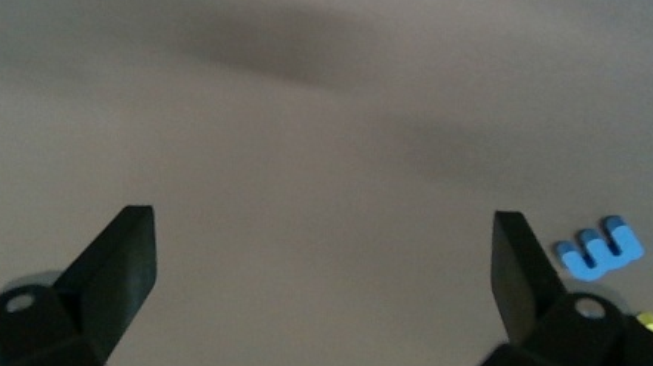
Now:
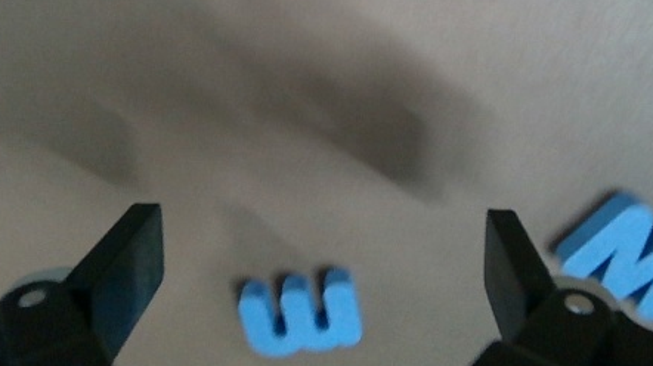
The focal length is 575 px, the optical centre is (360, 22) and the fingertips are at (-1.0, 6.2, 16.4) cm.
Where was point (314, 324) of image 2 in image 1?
[611, 252]
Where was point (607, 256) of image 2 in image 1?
out of view
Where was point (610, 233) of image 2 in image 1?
out of view
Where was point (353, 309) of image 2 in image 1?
[632, 236]
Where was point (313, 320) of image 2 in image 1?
[610, 251]
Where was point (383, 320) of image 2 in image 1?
[651, 237]
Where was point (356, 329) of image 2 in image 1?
[639, 247]
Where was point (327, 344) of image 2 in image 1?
[624, 262]
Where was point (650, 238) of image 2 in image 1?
out of view
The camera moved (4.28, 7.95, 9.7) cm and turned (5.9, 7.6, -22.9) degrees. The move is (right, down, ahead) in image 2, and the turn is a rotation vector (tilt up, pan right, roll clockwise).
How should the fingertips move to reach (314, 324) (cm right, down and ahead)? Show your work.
Same point in image 1: (611, 252)
Lens distortion: small
Without the rotation = (611, 252) rotated by (-5.9, -7.6, 22.9) degrees = (417, 380)
Parallax in x = 417 − 314 = 103 px
Pixels from centre = 417 − 360 = 57 px
Depth = (focal length × move right − pixels from centre × move ahead) ÷ parallax = (575 × 4.28 − 57 × 9.7) ÷ 103 = (2461 − 552.9) ÷ 103 = 1908.1 ÷ 103 = 18.5 cm
Right of the camera = (x − centre x) × depth ÷ focal length = (314 − 360) × 18.5 ÷ 575 = -1.5 cm
Down from the camera = (y − centre y) × depth ÷ focal length = (324 − 22) × 18.5 ÷ 575 = 9.7 cm
Offset = (right, down, depth) − fingertips = (-1.5, 9.7, 18.5) − (-1.0, 6.2, 16.4) = (-0.5, 3.5, 2.1) cm
Would closing now pinch that exact spot? no
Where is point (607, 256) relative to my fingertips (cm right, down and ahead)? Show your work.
Same point in image 1: out of view, so can't triangulate
Depth ≈ 17.5 cm
Right of the camera = (x − centre x) × depth ÷ focal length = (607 − 360) × 17.5 ÷ 575 = 7.5 cm
Down from the camera = (y − centre y) × depth ÷ focal length = (256 − 22) × 17.5 ÷ 575 = 7.1 cm
Offset = (right, down, depth) − fingertips = (7.5, 7.1, 17.5) − (-1.0, 6.2, 16.4) = (8.5, 0.9, 1.1) cm
Would closing now pinch that exact spot? no
